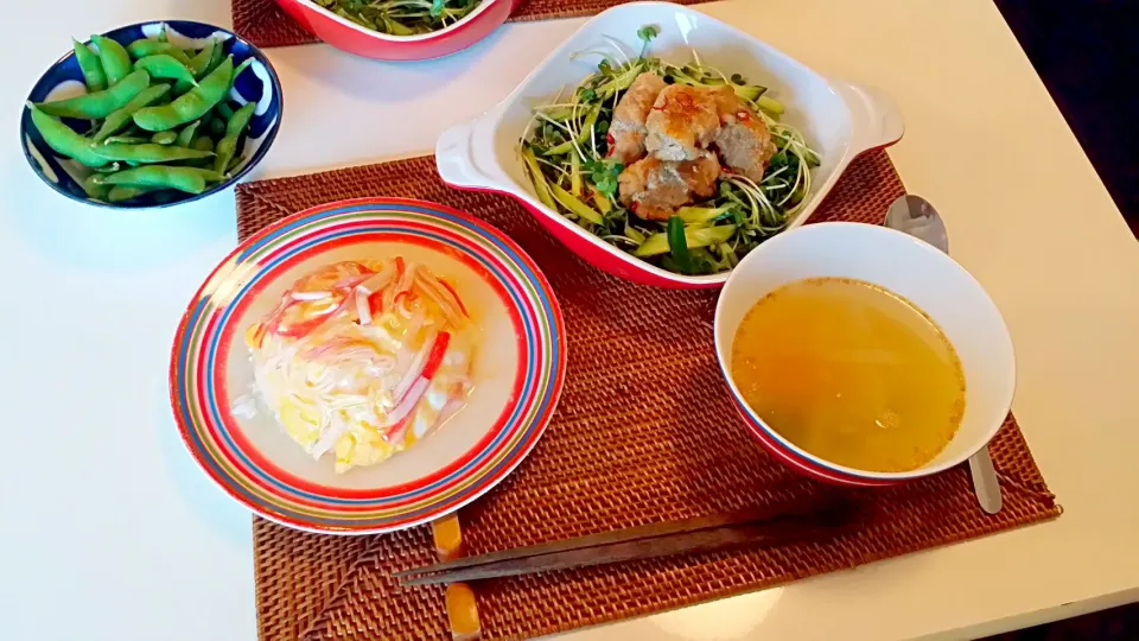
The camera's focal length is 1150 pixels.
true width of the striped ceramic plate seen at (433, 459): 0.178 metres
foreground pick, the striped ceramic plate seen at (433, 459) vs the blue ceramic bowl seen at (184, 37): the striped ceramic plate
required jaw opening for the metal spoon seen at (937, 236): 0.034 metres
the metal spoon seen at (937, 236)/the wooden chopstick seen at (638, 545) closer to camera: the wooden chopstick
